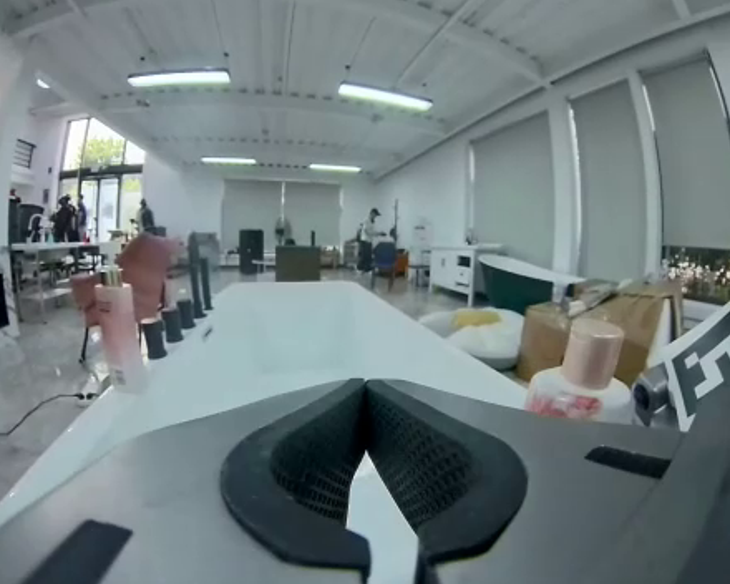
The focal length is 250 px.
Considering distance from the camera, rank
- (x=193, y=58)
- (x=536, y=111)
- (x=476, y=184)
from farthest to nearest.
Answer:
1. (x=476, y=184)
2. (x=536, y=111)
3. (x=193, y=58)

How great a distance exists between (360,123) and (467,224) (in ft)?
8.394

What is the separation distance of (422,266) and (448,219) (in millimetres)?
902

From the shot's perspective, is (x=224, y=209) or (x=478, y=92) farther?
(x=224, y=209)

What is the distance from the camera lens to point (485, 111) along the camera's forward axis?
277.8cm

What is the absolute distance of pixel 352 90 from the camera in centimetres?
234.5

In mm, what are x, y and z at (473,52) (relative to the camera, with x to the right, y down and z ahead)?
(1301, -2721, 1997)

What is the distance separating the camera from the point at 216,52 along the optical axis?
1676 mm

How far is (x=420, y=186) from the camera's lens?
14.186 feet

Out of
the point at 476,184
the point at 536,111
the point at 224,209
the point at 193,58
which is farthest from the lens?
the point at 224,209

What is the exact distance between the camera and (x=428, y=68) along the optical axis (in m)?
2.373

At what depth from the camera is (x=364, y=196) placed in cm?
514.8

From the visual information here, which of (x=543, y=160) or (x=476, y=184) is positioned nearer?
(x=543, y=160)

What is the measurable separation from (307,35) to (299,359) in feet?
9.680

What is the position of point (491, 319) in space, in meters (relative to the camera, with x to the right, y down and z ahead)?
(0.927, 0.216, 1.749)

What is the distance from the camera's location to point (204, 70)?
1681 mm

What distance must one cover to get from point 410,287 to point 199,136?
452.8cm

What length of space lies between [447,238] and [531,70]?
2712 mm

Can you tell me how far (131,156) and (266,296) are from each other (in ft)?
15.567

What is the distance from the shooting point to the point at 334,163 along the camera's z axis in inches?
184.59

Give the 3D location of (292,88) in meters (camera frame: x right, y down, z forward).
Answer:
(-0.973, -2.712, 2.642)

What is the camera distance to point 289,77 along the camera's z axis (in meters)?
2.369

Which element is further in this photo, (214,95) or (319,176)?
(319,176)
